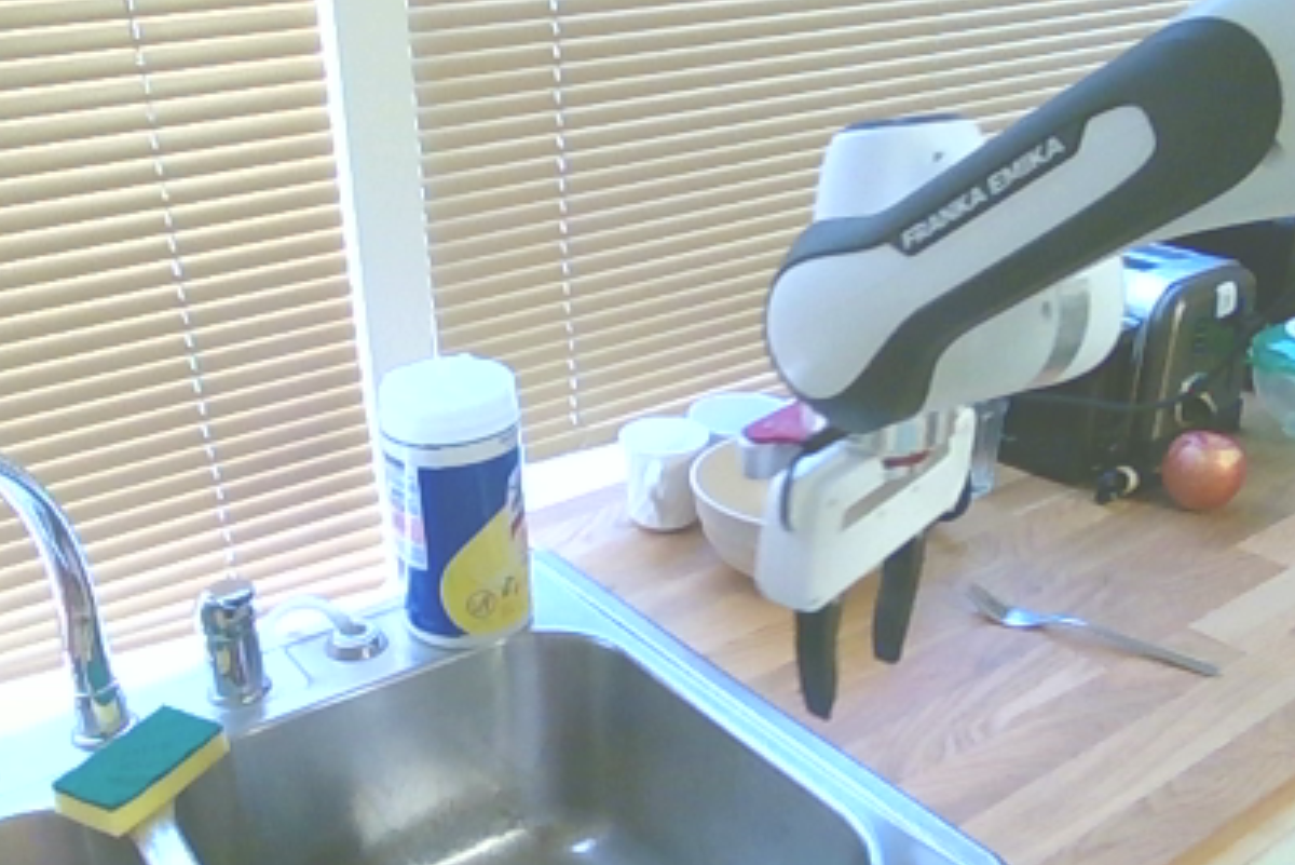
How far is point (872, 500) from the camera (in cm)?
73.1
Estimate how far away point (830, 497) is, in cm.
68.4
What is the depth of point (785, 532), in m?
0.701
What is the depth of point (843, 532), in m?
0.704
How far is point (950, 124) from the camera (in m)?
0.657
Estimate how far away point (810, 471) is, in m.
0.687
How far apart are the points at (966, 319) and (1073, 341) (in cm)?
10.7
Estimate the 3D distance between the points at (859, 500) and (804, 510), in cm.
4.5
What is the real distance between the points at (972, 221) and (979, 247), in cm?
1.1
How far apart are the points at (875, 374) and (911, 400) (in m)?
0.030
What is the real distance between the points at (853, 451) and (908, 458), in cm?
3.8
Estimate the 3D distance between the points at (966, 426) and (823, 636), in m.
0.169
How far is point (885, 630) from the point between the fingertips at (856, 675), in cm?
4.3
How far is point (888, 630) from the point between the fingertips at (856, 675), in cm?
4.4
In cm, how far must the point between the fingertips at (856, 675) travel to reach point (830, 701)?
4.8
